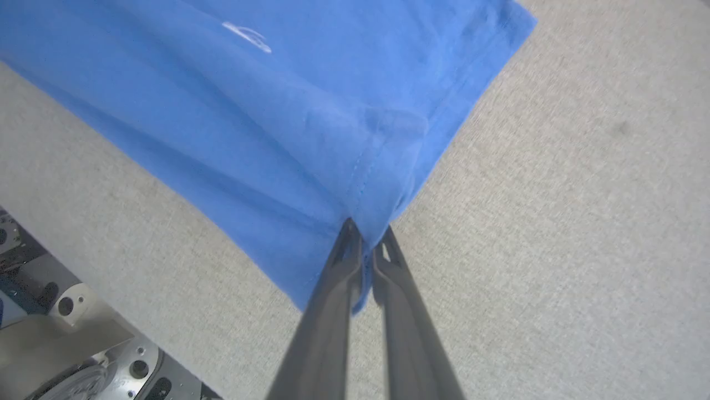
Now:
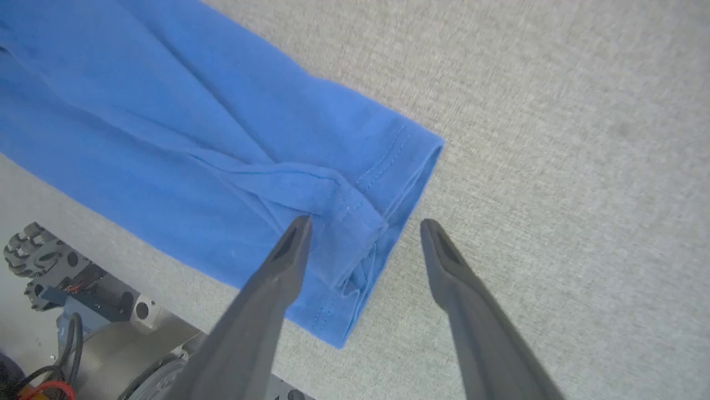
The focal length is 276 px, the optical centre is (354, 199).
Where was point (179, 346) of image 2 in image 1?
[102, 352]
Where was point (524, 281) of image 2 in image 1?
[445, 336]
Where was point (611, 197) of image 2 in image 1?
[514, 282]
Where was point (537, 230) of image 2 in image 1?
[460, 298]
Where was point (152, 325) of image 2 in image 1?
[74, 324]
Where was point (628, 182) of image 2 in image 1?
[527, 273]
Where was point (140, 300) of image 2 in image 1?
[65, 294]
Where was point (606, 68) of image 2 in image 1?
[524, 189]
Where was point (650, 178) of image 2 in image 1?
[543, 273]
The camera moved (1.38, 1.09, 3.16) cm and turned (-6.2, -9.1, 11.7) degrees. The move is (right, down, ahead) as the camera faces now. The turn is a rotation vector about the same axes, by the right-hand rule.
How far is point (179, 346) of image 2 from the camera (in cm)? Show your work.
In image 1: (102, 352)
Lens distortion: too large to triangulate
Estimated depth ≈ 34.9 cm
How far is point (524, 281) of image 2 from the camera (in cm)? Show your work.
In image 1: (445, 336)
Lens distortion: small
Without the rotation = (445, 336) rotated by (6.2, 9.1, -11.7) degrees = (516, 283)
Parallax in x = 516 - 524 = -8 px, too small to triangulate
Estimated depth ≈ 12.9 cm
